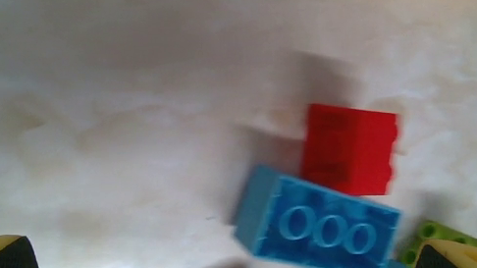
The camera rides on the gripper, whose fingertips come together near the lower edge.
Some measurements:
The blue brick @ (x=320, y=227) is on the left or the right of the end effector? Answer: Right!
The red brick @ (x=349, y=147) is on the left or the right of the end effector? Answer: Right!
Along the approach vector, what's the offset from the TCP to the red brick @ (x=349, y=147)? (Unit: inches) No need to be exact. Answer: Close to 2 inches.
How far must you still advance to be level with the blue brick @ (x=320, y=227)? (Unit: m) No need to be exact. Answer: The blue brick @ (x=320, y=227) is 0.05 meters ahead.
